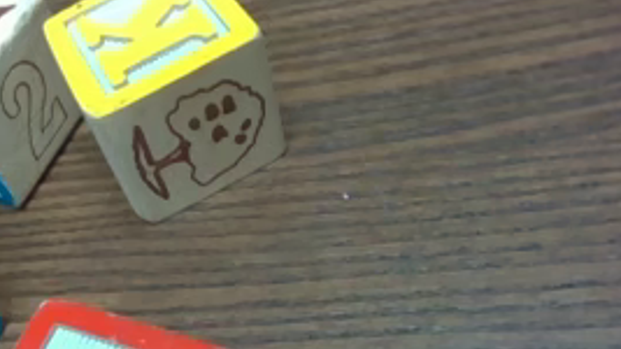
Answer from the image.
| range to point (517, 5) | 16.0 centimetres |
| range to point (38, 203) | 14.4 centimetres |
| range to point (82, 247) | 13.6 centimetres |
